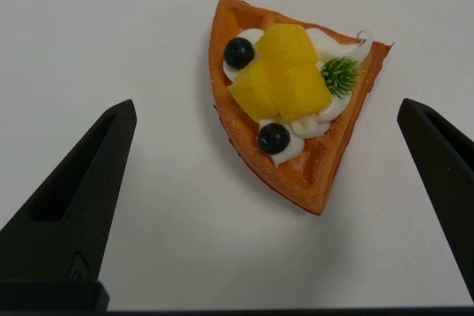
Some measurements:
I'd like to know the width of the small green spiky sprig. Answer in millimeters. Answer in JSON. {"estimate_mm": 16}
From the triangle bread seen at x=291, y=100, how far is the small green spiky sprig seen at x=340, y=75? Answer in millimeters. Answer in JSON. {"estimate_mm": 25}
